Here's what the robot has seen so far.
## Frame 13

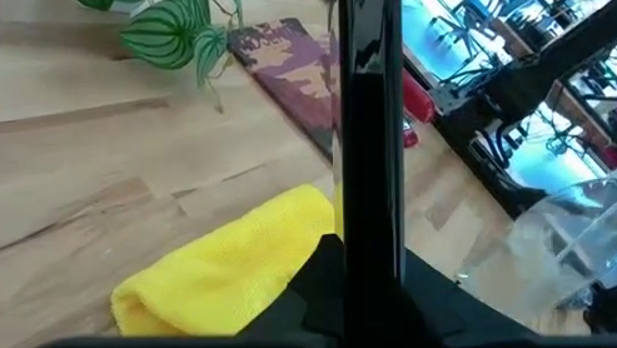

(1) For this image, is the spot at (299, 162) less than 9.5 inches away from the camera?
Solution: No.
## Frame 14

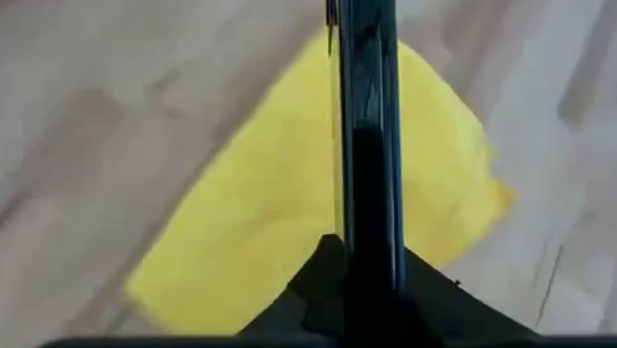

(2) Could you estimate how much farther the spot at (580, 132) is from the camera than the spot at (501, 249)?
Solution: About 1.7 inches.
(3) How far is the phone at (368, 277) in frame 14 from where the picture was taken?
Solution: Its depth is about 2.8 inches.
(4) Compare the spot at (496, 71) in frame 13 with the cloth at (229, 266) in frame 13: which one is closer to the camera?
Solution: The cloth at (229, 266) in frame 13, it seems.
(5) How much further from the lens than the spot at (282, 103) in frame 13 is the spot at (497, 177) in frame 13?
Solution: Looks like 8.1 inches.
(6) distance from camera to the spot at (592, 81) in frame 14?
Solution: I'd say 12.1 inches.
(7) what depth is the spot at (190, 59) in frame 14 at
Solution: 9.0 inches.
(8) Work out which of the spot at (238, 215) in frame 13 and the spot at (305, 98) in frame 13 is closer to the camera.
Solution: Closer: the spot at (238, 215) in frame 13
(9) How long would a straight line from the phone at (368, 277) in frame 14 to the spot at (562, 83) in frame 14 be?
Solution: It's about 11.9 inches.
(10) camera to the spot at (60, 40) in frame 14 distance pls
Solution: The spot at (60, 40) in frame 14 sits about 8.4 inches away.
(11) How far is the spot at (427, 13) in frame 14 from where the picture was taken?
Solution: Roughly 11.1 inches.
